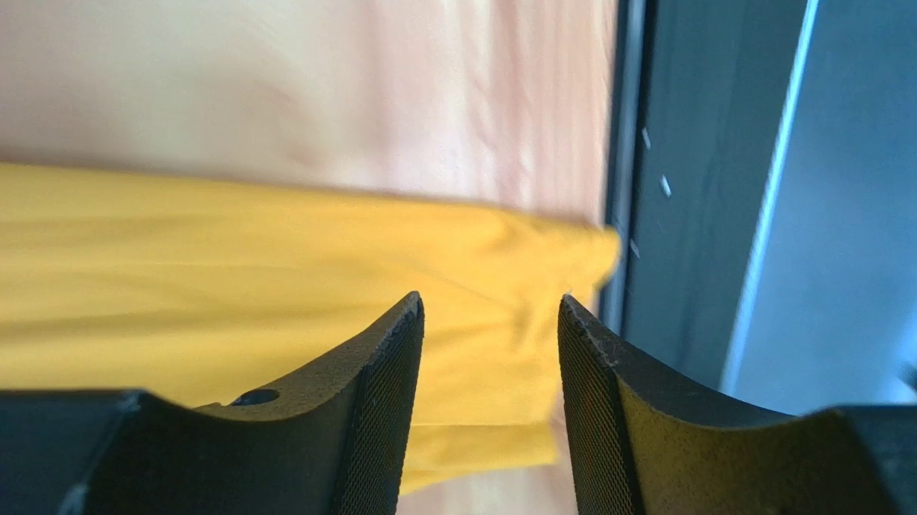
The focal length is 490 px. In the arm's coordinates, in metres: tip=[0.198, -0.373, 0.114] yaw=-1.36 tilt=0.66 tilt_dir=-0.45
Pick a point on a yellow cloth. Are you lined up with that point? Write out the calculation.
Yellow cloth: at (186, 284)
Going straight down, the gripper lands at: (397, 212)
Error right in the picture ≈ -0.093 m
Error up in the picture ≈ -0.021 m
Picture right, in the arm's axes = (cos(yaw), sin(yaw)) = (cos(-1.36), sin(-1.36)) = (0.209, -0.978)
Picture up, in the arm's axes = (-sin(yaw), cos(yaw)) = (0.978, 0.209)
Move = error right × picture right + error up × picture up = -0.093 × (0.209, -0.978) + (-0.021) × (0.978, 0.209) = (-0.040, 0.087) m
Target = tip + move = (0.198, -0.373) + (-0.040, 0.087) = (0.158, -0.286) m
Distance to move = √((-0.040)² + 0.087²) = 0.096 m
Lined up (within 0.02 m)? 0.096 ≥ 0.02, so no
